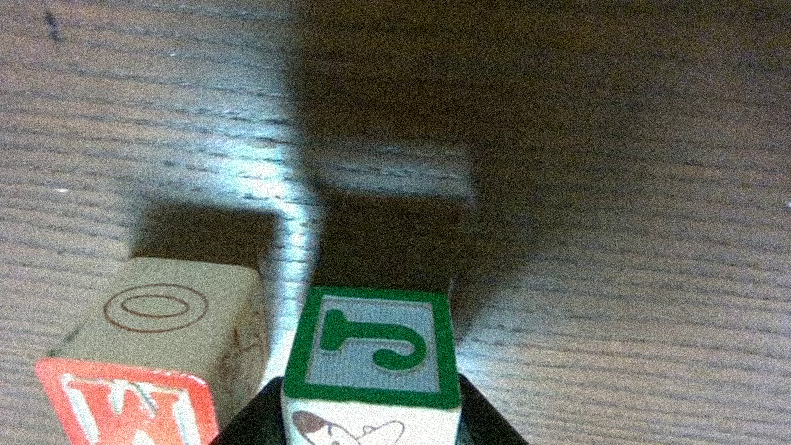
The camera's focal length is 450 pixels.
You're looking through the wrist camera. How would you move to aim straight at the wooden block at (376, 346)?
right: 0.3 centimetres, up: 2.2 centimetres

